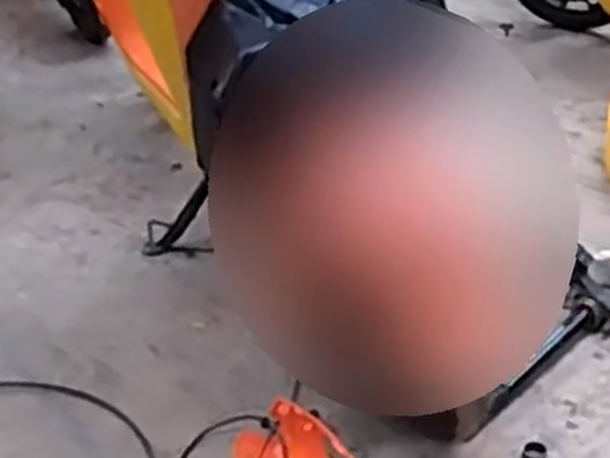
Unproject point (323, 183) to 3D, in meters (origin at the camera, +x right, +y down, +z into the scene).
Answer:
(0.022, -0.043, 1.004)

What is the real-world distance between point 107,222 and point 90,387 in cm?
43.7

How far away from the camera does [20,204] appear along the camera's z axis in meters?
1.73

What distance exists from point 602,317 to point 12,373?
0.79 m

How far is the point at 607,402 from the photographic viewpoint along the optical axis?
4.040 feet

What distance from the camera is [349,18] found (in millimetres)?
968

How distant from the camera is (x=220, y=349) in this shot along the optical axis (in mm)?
1367

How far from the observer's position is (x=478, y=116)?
964mm

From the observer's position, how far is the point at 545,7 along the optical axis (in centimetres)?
267.1

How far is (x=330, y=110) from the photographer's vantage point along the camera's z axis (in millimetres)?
991

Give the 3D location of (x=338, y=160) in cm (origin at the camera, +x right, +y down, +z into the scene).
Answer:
(3.6, -6.5, 99.8)

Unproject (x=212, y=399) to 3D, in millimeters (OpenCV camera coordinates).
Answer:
(-109, 212, 1250)

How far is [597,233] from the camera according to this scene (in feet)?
5.27

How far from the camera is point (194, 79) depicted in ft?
3.59
